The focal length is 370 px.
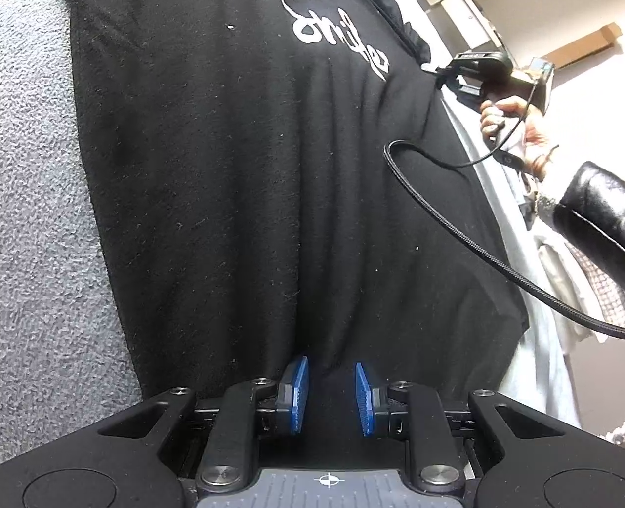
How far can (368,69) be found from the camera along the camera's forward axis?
0.28m

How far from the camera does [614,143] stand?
50.94 inches

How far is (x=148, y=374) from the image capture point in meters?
0.10

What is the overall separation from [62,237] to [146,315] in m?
0.04

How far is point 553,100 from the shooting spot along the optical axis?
144.4cm

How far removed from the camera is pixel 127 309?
0.329 ft

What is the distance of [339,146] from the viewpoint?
0.666ft

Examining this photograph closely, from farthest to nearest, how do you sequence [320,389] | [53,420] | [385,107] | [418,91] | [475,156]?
[475,156] → [418,91] → [385,107] → [320,389] → [53,420]

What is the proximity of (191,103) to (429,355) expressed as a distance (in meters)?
0.19

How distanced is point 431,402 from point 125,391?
0.284 ft

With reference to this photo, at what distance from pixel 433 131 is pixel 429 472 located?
369mm

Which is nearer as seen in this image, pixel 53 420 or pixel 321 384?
pixel 53 420

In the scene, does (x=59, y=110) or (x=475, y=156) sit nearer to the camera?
(x=59, y=110)

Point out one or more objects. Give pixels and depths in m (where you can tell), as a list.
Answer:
- black cable (462, 237)
- black T-shirt (255, 178): 0.147 m
- grey blanket (8, 252)

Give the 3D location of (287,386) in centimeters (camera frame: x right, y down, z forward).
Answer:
(-0.8, 3.9, 10.5)

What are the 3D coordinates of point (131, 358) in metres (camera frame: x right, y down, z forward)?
(-0.054, 0.030, 0.098)

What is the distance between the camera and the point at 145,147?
115 millimetres

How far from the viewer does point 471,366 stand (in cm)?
24.8
